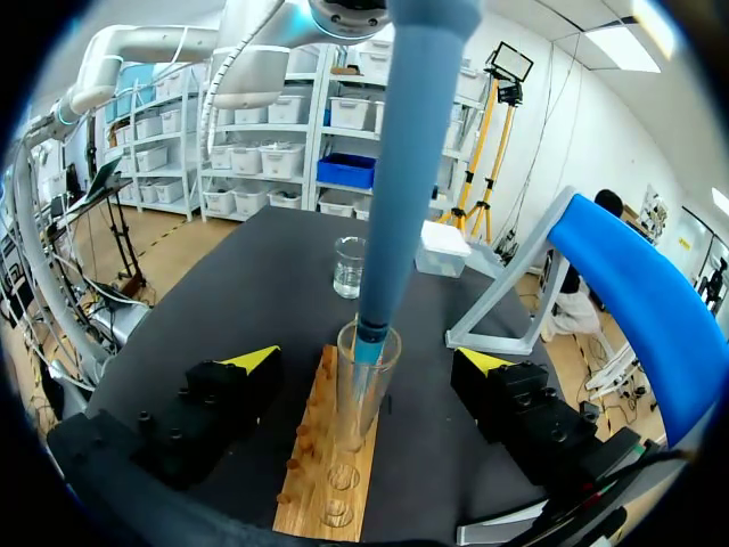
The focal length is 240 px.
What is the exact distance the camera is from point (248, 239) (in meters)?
0.492

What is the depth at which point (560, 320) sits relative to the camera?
4.142ft

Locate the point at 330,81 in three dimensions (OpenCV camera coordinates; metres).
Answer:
(-0.287, -1.371, 1.384)

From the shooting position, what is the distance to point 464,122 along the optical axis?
5.480 feet

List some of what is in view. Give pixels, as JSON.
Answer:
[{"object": "clear glass test tube", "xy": [365, 389]}]

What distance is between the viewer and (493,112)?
5.401 feet

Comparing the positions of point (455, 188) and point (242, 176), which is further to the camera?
point (455, 188)

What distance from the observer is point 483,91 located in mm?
1242

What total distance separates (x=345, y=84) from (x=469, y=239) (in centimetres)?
181.1

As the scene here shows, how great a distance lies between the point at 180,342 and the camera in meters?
0.249

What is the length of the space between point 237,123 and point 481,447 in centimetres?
233.0

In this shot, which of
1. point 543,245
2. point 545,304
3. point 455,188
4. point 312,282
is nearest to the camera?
point 543,245

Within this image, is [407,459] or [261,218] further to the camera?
[261,218]

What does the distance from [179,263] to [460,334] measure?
2002 millimetres

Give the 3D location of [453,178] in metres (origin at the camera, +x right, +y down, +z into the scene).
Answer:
(0.777, -0.808, 2.018)

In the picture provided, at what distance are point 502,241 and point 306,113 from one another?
2.287 meters

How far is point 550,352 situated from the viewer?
4.279 feet

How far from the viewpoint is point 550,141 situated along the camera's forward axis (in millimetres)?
1687
